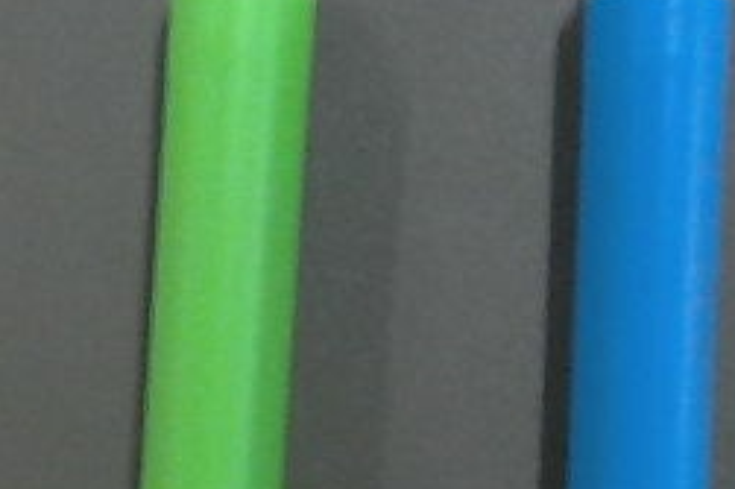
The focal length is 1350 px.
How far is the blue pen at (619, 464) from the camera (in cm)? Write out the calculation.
Actual span ≈ 1.5 cm
Opposite edges: (566, 462), (709, 468)
Apparent span = √((709 - 566)² + (468 - 462)²) = 143 px
Depth = focal length × actual span / apparent span = 1350 × 1.5 / 143 = 14.2 cm
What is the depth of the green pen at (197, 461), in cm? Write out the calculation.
Actual span ≈ 1.5 cm
Opposite edges: (142, 458), (282, 467)
Apparent span = √((282 - 142)² + (467 - 458)²) = 140 px
Depth = focal length × actual span / apparent span = 1350 × 1.5 / 140 = 14.5 cm
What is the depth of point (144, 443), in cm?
14.8
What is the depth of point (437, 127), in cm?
15.6
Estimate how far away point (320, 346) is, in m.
0.16
